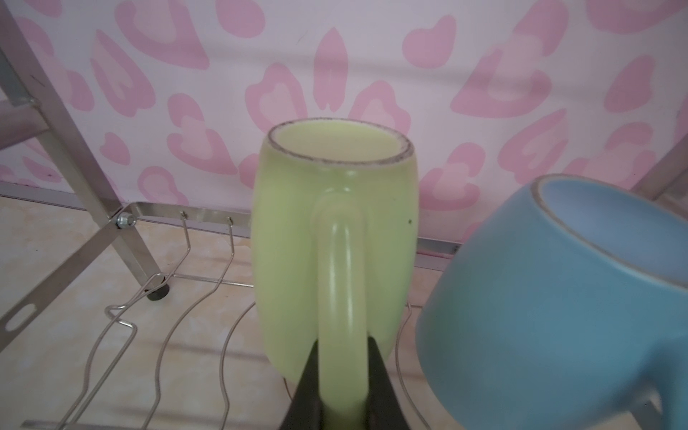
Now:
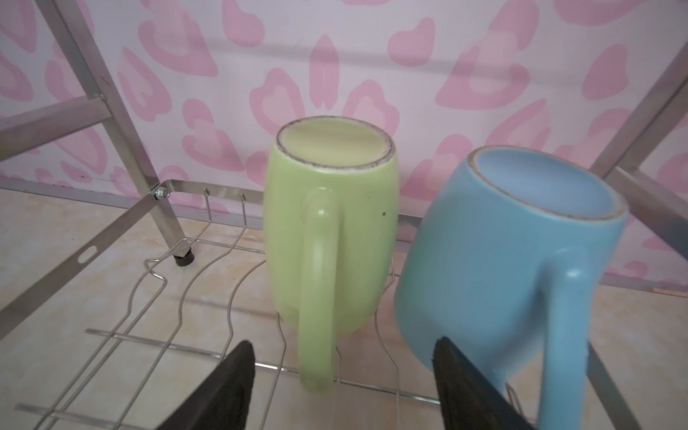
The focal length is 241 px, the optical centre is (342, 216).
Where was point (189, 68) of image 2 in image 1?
[176, 59]
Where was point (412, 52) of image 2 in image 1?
[429, 53]
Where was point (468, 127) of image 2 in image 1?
[483, 135]
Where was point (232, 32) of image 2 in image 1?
[227, 19]
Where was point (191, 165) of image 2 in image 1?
[177, 166]
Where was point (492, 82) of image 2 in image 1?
[512, 90]
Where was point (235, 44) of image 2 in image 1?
[231, 34]
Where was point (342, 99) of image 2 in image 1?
[349, 101]
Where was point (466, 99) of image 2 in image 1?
[482, 106]
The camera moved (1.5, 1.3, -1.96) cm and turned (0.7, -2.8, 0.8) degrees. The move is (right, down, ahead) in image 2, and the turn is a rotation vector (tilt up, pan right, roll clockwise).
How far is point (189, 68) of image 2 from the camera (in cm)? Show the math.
In image 1: (176, 59)
Lens distortion: small, but non-square pixels can throw off triangulation
Depth: about 23.0 cm
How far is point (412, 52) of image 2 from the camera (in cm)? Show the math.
In image 1: (429, 53)
Lens distortion: small, but non-square pixels can throw off triangulation
Depth: about 20.0 cm
